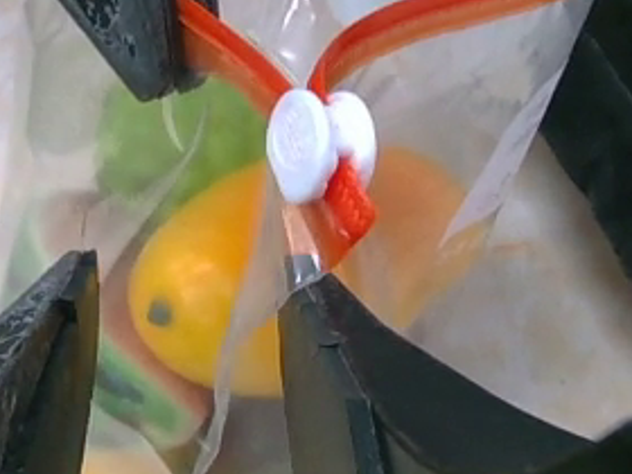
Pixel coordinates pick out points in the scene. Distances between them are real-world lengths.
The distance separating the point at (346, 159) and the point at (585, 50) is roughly 27.3 cm.
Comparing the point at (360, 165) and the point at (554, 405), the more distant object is the point at (554, 405).
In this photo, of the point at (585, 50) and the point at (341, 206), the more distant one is the point at (585, 50).
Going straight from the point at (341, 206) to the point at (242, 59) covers 2.8 cm.
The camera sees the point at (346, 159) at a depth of 12.0 cm.
